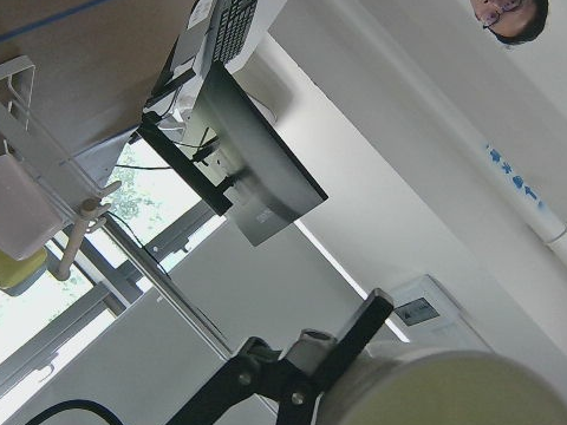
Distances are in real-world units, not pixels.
Q: distance the spot at pixel column 528, row 257 and the spot at pixel column 449, row 144
A: The spot at pixel column 449, row 144 lies at a distance from the spot at pixel column 528, row 257 of about 0.6 meters.
Q: Find the depth of the spot at pixel column 79, row 368.
A: The camera depth at the spot at pixel column 79, row 368 is 2.2 meters.
Q: Give me the depth of the spot at pixel column 529, row 234.
A: Along the camera's viewing axis, the spot at pixel column 529, row 234 is 2.5 meters out.
Q: In this picture, how far from the camera is the spot at pixel column 62, row 106?
A: The spot at pixel column 62, row 106 appears at a camera distance of 0.7 meters.
Q: I want to know how far the spot at pixel column 204, row 93 is from the camera.
A: The camera sees the spot at pixel column 204, row 93 at a depth of 1.1 meters.
Q: Measure the spot at pixel column 417, row 265 to the spot at pixel column 529, row 234, straight line.
A: The direct distance between the spot at pixel column 417, row 265 and the spot at pixel column 529, row 234 works out to 0.5 meters.
Q: Is the spot at pixel column 417, row 265 less than 5 meters out from the lens? Yes or no?
A: Yes.
Q: Is the spot at pixel column 449, row 144 more distant from the camera than 1 meter? Yes or no?
A: Yes.
